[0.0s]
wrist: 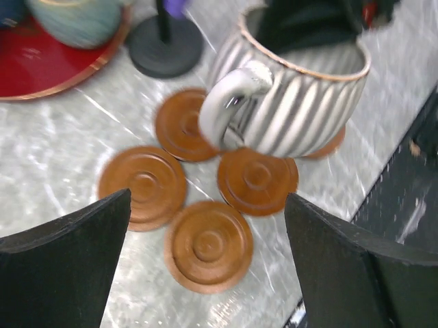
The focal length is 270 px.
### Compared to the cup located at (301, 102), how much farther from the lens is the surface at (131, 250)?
18.3 cm

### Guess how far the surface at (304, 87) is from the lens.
13.7 cm

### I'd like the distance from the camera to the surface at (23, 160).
34.3 cm

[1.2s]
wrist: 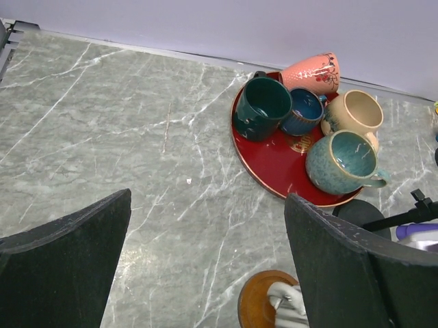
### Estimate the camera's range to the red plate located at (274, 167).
49.2 cm

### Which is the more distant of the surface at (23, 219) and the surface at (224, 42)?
The surface at (224, 42)

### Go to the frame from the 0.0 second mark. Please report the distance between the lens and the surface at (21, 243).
7.6 cm

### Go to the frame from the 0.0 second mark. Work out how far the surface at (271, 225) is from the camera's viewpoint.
34.8 cm

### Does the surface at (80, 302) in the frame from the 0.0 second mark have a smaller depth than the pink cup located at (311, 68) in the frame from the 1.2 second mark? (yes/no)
Yes

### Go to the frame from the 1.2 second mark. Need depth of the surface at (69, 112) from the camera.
44.8 cm

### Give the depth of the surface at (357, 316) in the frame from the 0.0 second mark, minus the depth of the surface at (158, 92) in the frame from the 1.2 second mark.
-43.5 cm

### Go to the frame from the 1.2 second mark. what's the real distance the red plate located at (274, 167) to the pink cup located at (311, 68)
20.7 cm

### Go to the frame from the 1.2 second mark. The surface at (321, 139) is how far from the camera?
46.5 cm

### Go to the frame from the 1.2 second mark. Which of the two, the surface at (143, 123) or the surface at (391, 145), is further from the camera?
The surface at (391, 145)

